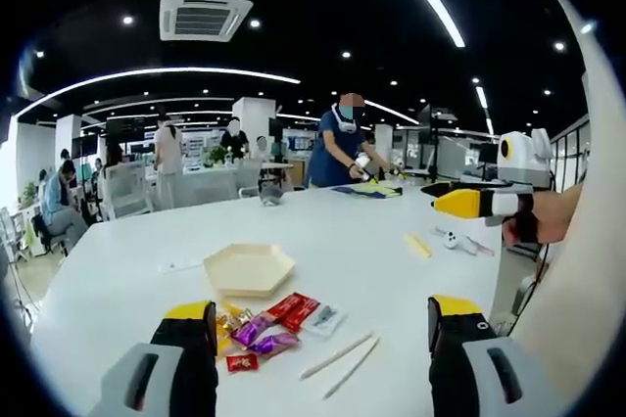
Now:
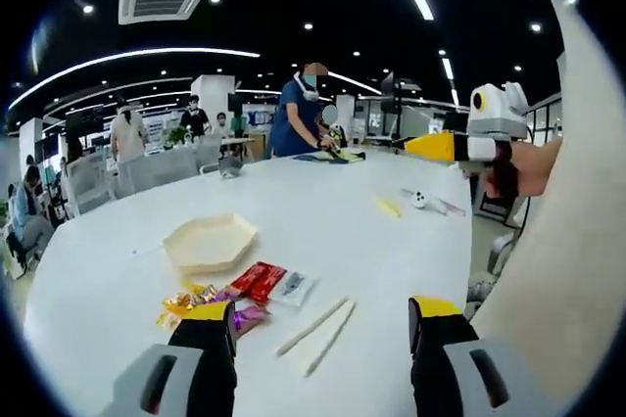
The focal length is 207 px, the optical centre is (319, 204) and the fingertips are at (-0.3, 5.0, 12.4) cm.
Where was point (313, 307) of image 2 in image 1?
[341, 339]
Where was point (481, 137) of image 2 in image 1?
[505, 193]
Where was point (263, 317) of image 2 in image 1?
[293, 343]
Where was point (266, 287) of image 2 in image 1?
[300, 317]
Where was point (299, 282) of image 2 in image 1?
[330, 315]
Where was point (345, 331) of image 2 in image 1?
[367, 361]
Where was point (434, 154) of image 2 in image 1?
[461, 210]
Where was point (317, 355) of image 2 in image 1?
[338, 380]
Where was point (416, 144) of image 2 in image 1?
[445, 200]
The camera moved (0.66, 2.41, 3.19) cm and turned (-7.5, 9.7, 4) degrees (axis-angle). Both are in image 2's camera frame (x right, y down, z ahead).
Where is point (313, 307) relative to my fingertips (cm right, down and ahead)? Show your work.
Match in image 1: (341, 339)
Lens distortion: too large to triangulate
Depth by eye ≈ 27.5 cm
Right of the camera ≈ -0.8 cm
Down from the camera ≈ 15.1 cm
From the fingertips = (right, down, depth) - fingertips = (-0.8, 15.1, 27.5) - (-0.3, 5.0, 12.4) = (-0.5, 10.1, 15.1) cm
Between the fingers? no
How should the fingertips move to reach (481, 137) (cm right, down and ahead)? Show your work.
Match in image 1: (505, 193)
Lens distortion: too large to triangulate
Depth by eye ≈ 15.4 cm
Right of the camera ≈ 16.5 cm
Down from the camera ≈ -6.8 cm
From the fingertips = (right, down, depth) - fingertips = (16.5, -6.8, 15.4) - (-0.3, 5.0, 12.4) = (16.8, -11.8, 3.0) cm
Between the fingers? no
